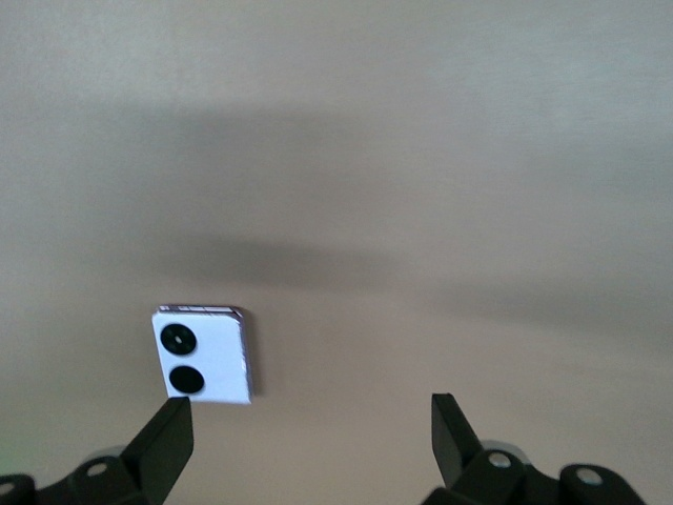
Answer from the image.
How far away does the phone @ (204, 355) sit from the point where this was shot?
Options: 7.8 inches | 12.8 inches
12.8 inches
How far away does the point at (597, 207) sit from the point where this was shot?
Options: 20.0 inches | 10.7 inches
10.7 inches
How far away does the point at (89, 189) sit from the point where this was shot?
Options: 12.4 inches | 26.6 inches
12.4 inches
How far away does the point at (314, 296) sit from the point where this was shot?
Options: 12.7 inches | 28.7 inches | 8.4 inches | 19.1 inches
12.7 inches
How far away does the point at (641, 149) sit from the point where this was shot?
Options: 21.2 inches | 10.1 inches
10.1 inches
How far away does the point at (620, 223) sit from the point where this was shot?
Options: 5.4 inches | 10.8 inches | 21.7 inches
10.8 inches
